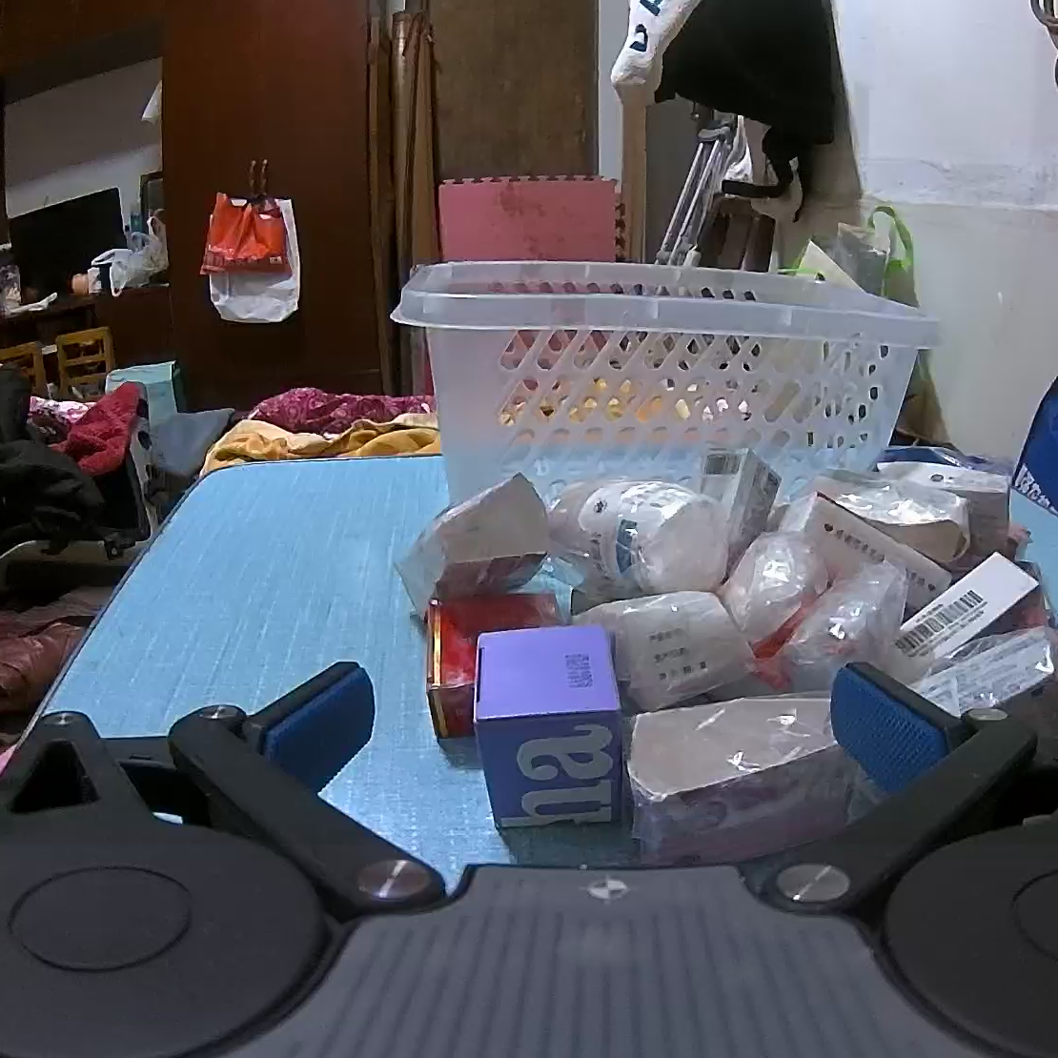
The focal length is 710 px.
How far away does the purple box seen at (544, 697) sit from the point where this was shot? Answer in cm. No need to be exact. ~17 centimetres
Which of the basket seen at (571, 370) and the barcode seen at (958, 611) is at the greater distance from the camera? the basket
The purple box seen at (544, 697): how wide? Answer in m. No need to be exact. ~0.04 metres
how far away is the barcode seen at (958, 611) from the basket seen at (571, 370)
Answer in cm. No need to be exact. ~19 centimetres
